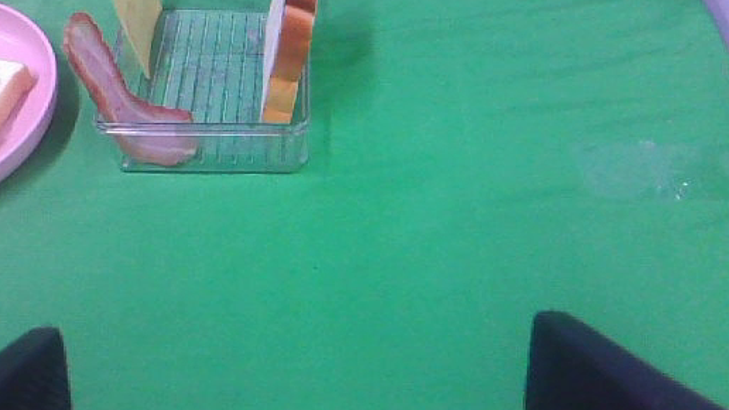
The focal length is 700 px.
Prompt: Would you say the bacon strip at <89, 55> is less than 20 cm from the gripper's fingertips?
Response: no

